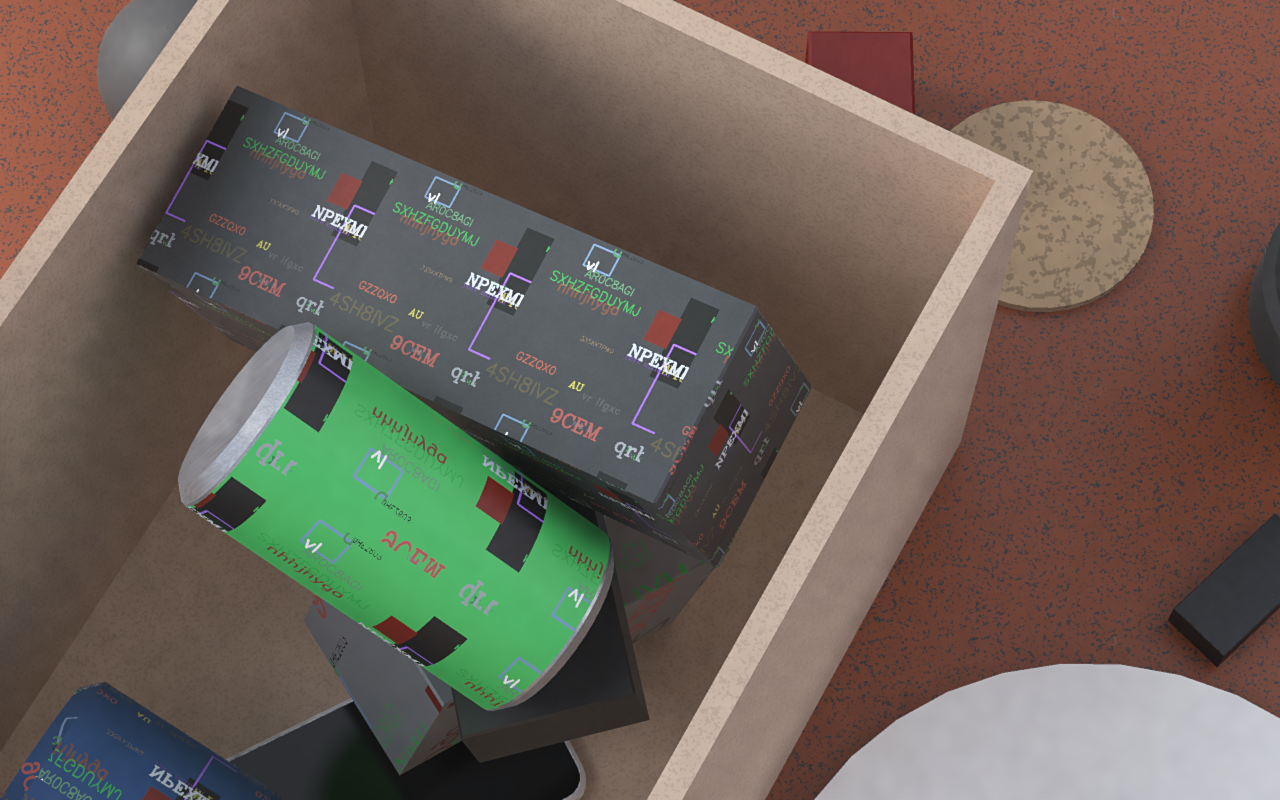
For this image, determine the depth of the point at (760, 257). Answer: Approx. 102.0 cm
For this image, determine the depth of the block at (1234, 596). Answer: Approx. 105.1 cm
For this image, determine the depth of the can at (398, 518). Answer: Approx. 83.8 cm
For this image, determine the depth of the coaster at (1067, 203). Answer: Approx. 112.6 cm
For this image, determine the depth of the point at (260, 615). Answer: Approx. 106.0 cm
For this image, determine the depth of the box at (488, 319). Answer: Approx. 87.6 cm
